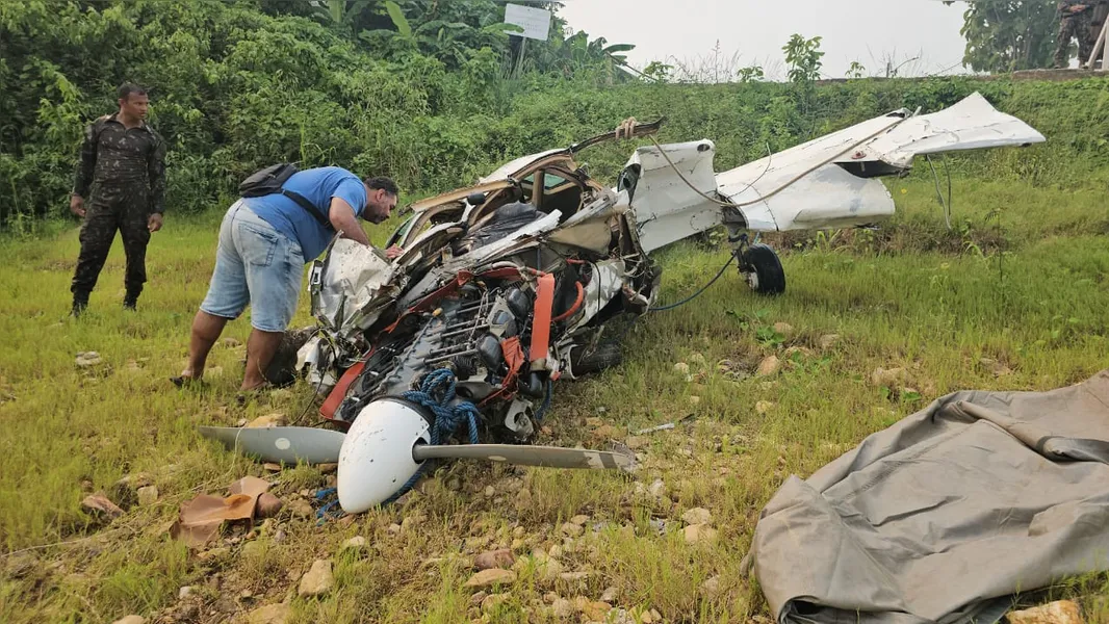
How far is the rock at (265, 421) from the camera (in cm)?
417.2
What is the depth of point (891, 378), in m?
4.57
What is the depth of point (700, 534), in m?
3.00
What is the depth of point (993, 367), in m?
4.69
